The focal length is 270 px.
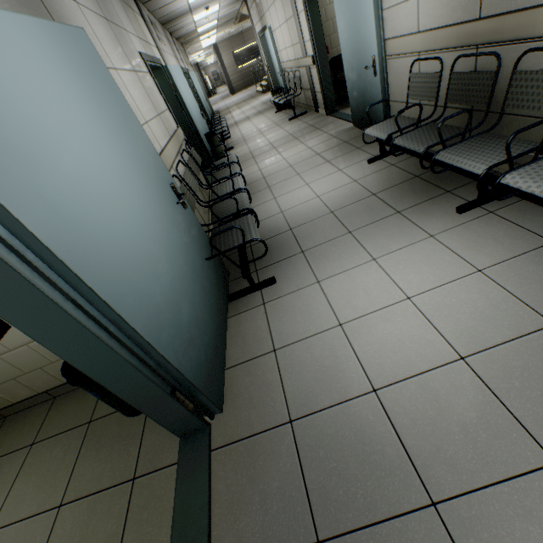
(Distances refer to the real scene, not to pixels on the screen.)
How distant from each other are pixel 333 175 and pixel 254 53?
22237 mm

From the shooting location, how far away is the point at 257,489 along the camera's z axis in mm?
1352

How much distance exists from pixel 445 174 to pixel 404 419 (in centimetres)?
258

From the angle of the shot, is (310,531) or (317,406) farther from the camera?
(317,406)

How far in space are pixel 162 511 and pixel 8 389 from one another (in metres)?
1.84

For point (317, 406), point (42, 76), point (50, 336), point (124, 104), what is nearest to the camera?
point (50, 336)

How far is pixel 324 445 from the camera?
1395 mm

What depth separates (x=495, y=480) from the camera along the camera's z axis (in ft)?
3.59

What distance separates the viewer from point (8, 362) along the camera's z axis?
2.09m

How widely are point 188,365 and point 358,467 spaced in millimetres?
980

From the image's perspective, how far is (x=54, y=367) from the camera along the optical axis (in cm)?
221

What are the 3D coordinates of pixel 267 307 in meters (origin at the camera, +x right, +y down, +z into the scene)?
(-0.03, 0.30, 2.29)

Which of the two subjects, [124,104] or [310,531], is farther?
[124,104]

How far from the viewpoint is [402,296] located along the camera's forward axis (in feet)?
6.24

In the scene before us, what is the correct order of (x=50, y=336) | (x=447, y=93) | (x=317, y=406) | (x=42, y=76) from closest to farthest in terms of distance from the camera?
(x=50, y=336)
(x=42, y=76)
(x=317, y=406)
(x=447, y=93)

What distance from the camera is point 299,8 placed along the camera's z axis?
5512 mm

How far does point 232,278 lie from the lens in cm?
279

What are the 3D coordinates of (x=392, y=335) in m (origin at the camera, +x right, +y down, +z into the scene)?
(0.76, 0.40, 1.71)

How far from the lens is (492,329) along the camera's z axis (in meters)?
1.53

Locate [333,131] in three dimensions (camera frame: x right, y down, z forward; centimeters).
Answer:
(121, -276, 533)

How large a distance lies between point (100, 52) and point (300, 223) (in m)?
2.42

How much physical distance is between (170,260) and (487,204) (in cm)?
258

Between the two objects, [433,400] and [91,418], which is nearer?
[433,400]
